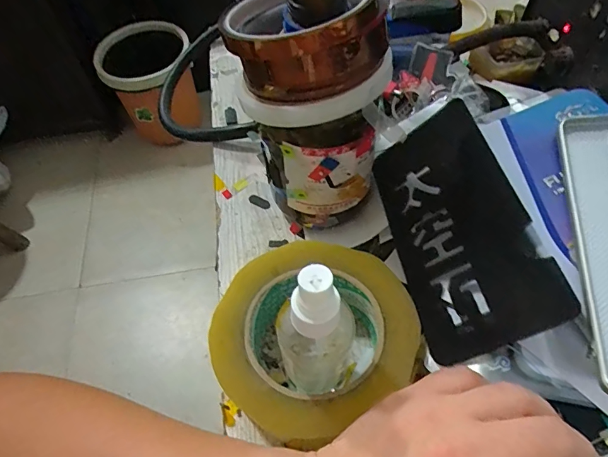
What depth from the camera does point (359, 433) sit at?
0.197 metres

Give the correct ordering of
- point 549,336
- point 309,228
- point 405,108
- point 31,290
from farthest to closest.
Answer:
point 31,290 → point 405,108 → point 309,228 → point 549,336

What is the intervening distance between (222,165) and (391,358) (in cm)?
24.2

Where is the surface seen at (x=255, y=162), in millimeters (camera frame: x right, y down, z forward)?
(-46, -61, 405)

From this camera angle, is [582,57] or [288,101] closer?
[288,101]

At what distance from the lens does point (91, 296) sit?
118.2 cm

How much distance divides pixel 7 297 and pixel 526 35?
1.304 metres

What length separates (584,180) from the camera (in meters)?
0.261

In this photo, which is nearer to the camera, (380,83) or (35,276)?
(380,83)

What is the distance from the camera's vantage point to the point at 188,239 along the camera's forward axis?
1249 millimetres

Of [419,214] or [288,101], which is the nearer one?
[288,101]

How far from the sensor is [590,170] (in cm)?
26.3

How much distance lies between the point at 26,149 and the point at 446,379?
1608mm

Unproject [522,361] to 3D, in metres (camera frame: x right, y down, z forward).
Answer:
(0.118, 0.072, 0.235)

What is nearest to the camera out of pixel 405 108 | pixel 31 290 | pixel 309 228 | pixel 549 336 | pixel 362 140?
pixel 549 336

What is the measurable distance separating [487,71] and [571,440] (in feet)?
1.168

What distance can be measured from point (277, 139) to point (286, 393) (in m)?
0.151

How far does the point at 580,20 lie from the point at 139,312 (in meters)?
1.134

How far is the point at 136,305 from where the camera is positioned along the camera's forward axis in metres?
1.183

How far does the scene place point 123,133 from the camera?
1.557m

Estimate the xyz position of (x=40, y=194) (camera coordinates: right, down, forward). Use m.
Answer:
(-0.814, -0.106, 1.344)

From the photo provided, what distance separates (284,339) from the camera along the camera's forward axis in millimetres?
220

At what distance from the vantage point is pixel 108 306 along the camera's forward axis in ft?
3.876
